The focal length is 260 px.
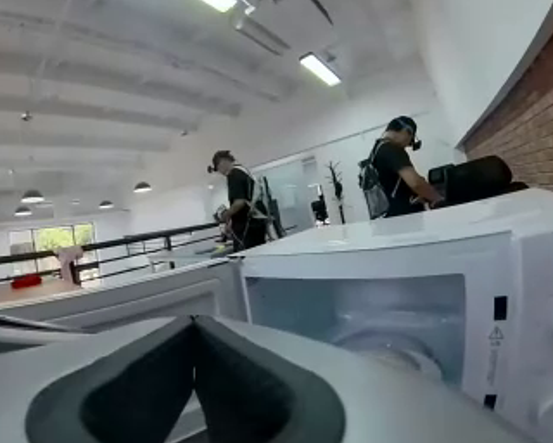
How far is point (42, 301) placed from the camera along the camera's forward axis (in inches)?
8.06

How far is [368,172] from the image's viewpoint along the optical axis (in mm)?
1904

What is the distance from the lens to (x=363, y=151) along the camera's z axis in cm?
448.7

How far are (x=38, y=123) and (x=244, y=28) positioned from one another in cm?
378.3

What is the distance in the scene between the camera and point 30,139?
3186 mm

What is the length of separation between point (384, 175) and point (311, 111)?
11.176ft

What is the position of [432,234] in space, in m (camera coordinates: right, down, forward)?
(0.158, 0.015, 0.261)

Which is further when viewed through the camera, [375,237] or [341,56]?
[341,56]

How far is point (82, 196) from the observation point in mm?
4274

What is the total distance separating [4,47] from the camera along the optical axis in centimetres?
144.8

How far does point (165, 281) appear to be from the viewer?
31.0 cm

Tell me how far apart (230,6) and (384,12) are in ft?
7.094

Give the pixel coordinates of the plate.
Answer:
[403, 353]

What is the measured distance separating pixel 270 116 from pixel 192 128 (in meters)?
1.647

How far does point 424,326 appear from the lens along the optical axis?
1.542ft

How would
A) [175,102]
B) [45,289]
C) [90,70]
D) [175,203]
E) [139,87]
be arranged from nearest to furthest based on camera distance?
1. [45,289]
2. [90,70]
3. [139,87]
4. [175,102]
5. [175,203]

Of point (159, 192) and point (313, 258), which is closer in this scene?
point (313, 258)

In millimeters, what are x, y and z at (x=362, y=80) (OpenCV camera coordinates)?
(1601, -2368, 4252)
